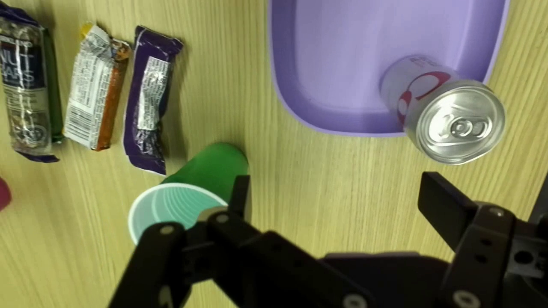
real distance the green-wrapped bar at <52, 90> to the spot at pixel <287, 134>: 24.7 cm
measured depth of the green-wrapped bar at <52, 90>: 32.4 cm
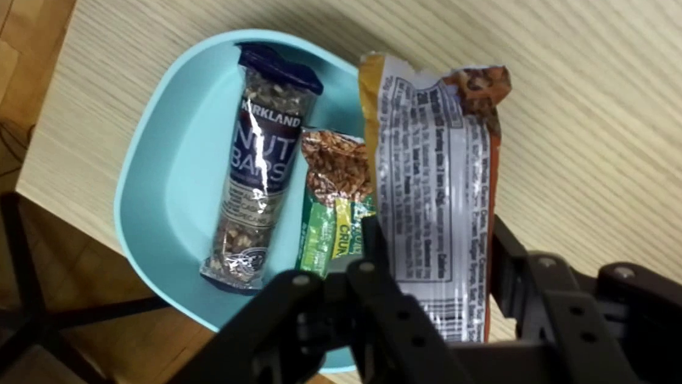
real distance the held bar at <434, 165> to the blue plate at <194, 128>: 15.9 cm
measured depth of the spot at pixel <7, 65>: 106.5 cm
